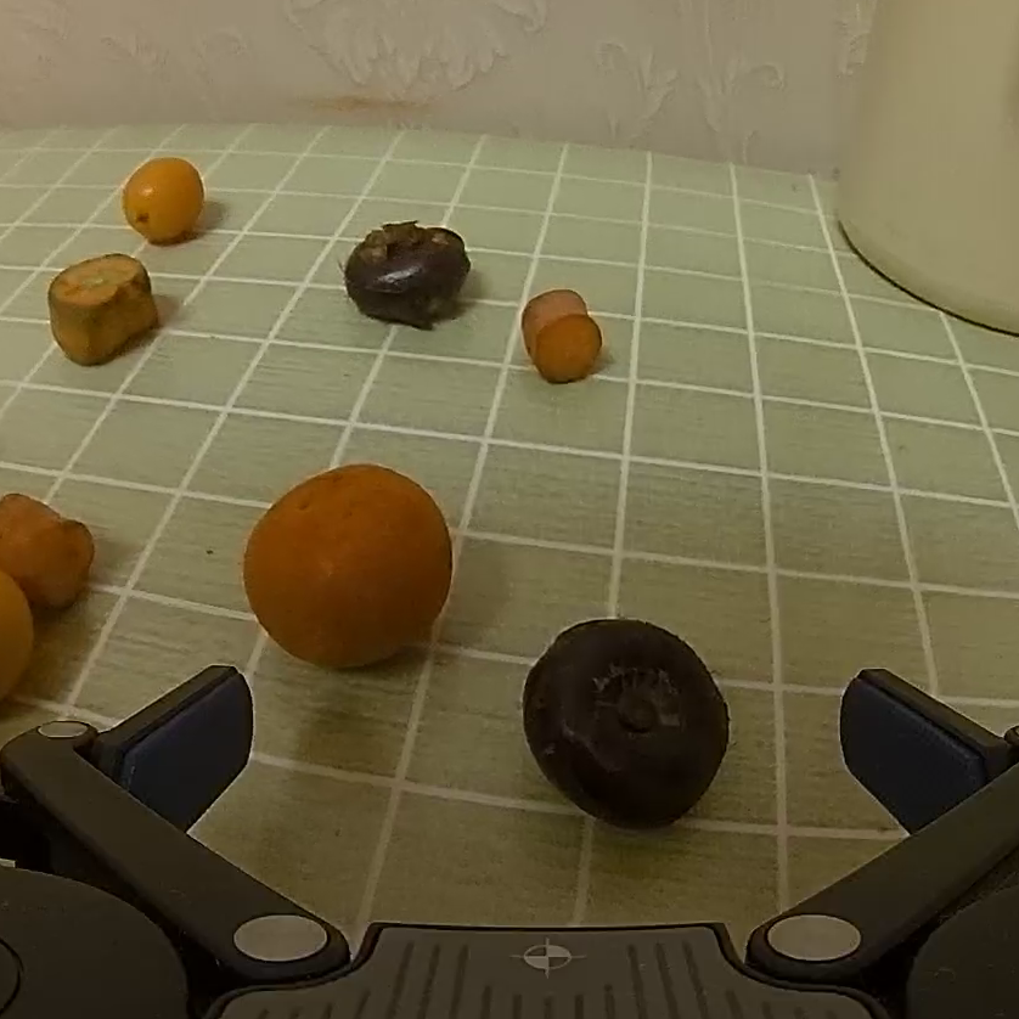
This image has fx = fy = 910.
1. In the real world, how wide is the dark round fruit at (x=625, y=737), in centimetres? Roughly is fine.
Around 4 cm
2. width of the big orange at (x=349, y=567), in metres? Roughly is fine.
Around 0.04 m
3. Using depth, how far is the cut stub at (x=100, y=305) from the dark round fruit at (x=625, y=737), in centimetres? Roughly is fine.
Around 20 cm
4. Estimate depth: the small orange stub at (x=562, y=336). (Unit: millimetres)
Around 259 mm
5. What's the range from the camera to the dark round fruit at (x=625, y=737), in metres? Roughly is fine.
Around 0.15 m
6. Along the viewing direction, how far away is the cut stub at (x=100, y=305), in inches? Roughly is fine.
Around 10 in
